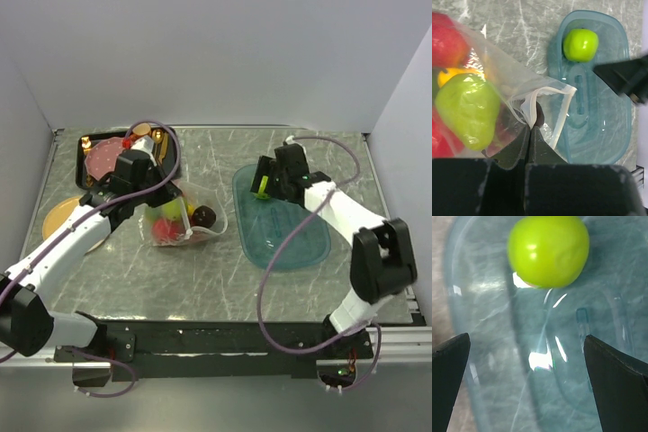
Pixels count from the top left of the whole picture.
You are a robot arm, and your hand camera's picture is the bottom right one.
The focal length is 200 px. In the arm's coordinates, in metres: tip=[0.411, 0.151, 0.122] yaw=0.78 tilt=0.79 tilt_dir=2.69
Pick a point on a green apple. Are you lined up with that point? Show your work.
Green apple: pixel (547, 248)
Spot straight below the gripper: (556, 317)
Gap right in the image ≈ 0.007 m, after correcting for the viewing angle (in raw pixels, the point is left of the landing spot)
Gap up in the image ≈ 0.071 m
Image right, in the arm's axes = (cos(yaw), sin(yaw)) = (cos(0.78), sin(0.78)) = (0.711, 0.703)
Image up, in the arm's axes = (-sin(yaw), cos(yaw)) = (-0.703, 0.711)
Move = gap right × image right + gap up × image up = 0.007 × (0.711, 0.703) + 0.071 × (-0.703, 0.711) = (-0.045, 0.055) m
New position = tip + move = (0.411, 0.151) + (-0.045, 0.055) = (0.366, 0.206) m
Distance to move = √((-0.045)² + 0.055²) = 0.071 m
Lined up (within 0.02 m)? 0.071 ≥ 0.02, so no
